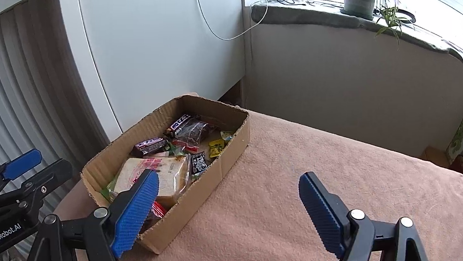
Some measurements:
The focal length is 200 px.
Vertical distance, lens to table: 9.7 inches.
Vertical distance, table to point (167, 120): 1.0 inches.
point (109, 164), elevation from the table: 1.3 inches.
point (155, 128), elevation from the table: 1.1 inches.
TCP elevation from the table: 5.5 inches.
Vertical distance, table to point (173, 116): 1.0 inches.
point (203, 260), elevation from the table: 0.0 inches.
